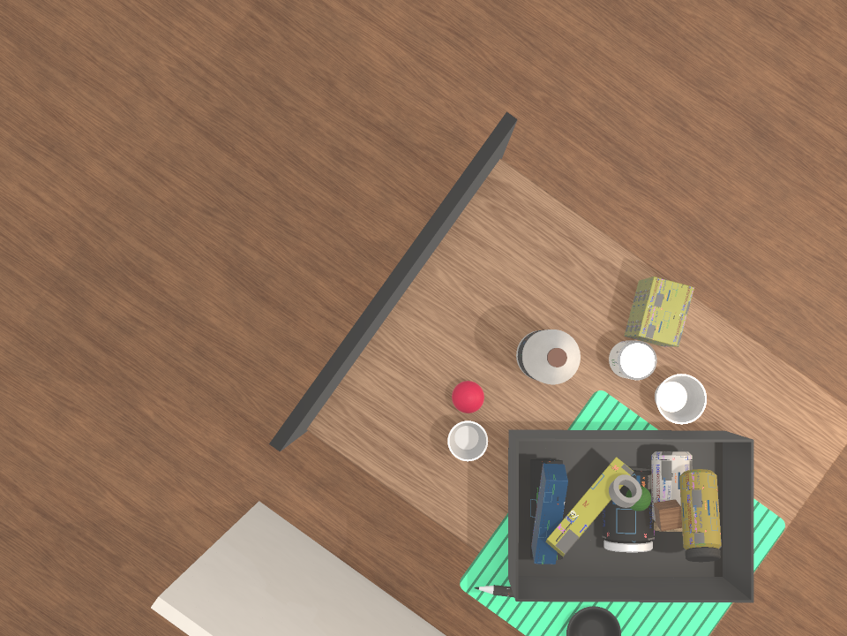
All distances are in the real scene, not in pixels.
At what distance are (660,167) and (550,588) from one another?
1.275 m

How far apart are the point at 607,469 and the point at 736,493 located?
8.86 inches

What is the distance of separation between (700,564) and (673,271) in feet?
3.197

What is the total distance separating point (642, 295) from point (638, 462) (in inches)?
12.01

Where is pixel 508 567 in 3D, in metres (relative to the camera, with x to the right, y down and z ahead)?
(0.149, 0.435, 2.436)

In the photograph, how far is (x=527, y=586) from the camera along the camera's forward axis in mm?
2351

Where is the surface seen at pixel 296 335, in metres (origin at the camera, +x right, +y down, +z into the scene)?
(-0.297, 0.040, 3.256)

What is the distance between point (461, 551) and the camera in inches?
127.81

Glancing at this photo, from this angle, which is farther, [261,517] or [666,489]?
[261,517]

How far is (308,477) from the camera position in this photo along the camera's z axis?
3.250m

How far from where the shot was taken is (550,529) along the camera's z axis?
7.616ft

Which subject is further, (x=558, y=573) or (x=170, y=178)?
(x=170, y=178)

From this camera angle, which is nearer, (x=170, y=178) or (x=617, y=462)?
(x=617, y=462)

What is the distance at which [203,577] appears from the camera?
2306 mm

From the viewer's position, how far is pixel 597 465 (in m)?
2.452

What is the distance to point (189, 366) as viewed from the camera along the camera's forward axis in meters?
3.256

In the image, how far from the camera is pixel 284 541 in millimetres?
3010
